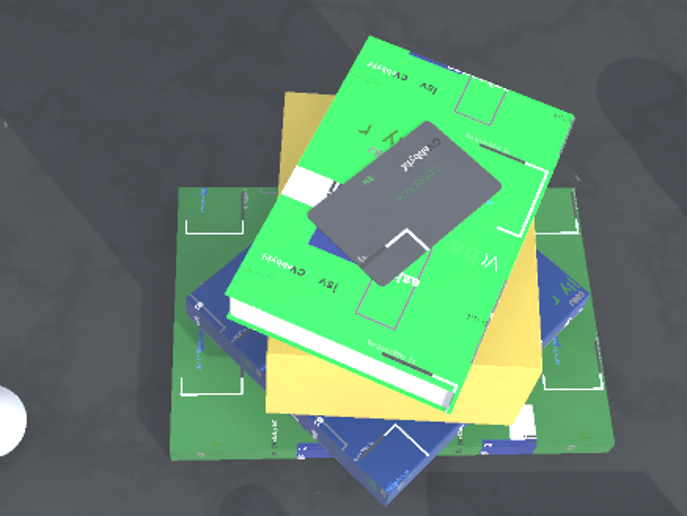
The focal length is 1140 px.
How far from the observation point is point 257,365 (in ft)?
2.055

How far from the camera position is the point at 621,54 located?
79.8 cm

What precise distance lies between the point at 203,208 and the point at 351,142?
155 millimetres

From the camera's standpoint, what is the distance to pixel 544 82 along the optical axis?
30.77 inches

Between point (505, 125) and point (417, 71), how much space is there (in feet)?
0.181

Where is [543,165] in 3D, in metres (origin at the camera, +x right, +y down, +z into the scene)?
(0.101, -0.047, 0.577)

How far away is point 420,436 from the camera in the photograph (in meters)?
0.612

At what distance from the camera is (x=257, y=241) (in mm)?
546

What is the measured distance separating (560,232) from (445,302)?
0.196 m

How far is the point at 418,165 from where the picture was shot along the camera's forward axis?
0.571 metres

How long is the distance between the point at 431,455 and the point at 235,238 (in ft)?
0.591

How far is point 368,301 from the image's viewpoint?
0.534 metres

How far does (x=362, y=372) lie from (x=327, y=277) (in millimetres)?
48

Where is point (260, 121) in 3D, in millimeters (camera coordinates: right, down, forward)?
(-55, -89, 751)

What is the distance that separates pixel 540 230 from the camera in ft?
2.321

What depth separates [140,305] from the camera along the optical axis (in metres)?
0.681

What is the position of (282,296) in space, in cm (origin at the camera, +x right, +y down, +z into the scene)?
(-2.9, 1.8, 53.2)
